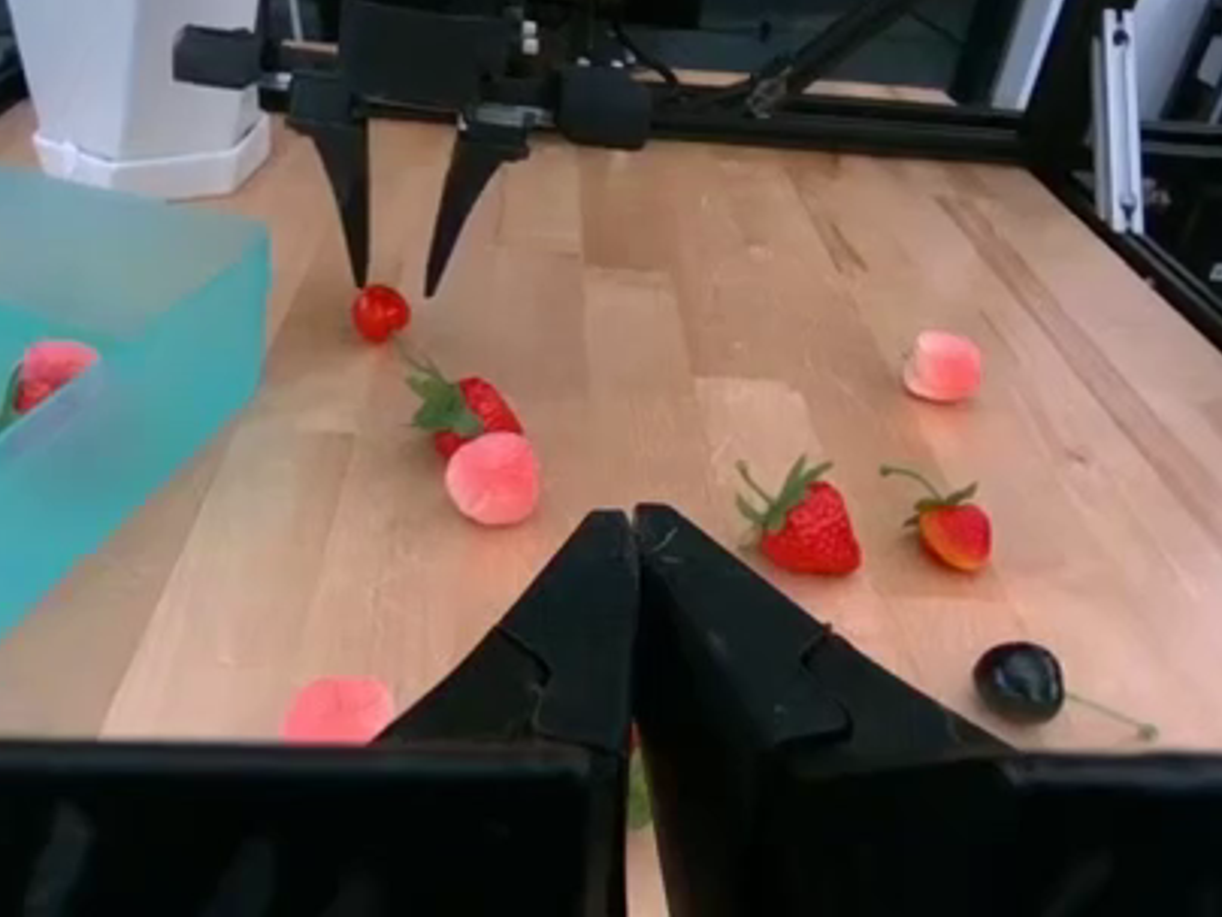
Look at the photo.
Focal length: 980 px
the pink berry at <494, 464> vs the white plant pot at <152, 134> farther:
the white plant pot
object width the pink berry at <494, 464>:
3.3 centimeters
